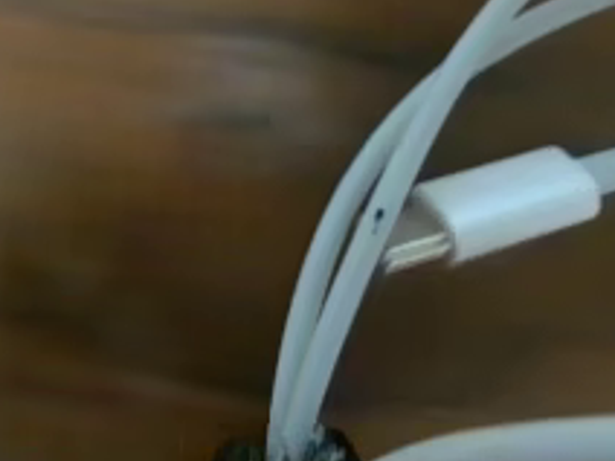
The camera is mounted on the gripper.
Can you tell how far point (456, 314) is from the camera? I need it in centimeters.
Approximately 10.3 cm.
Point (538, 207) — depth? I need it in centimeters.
It's roughly 10.0 cm from the lens.
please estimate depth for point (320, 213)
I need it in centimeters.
Roughly 9.8 cm from the viewpoint.
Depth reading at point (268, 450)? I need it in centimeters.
9.4 cm or so.
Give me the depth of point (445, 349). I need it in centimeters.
I'd estimate 10.3 cm.
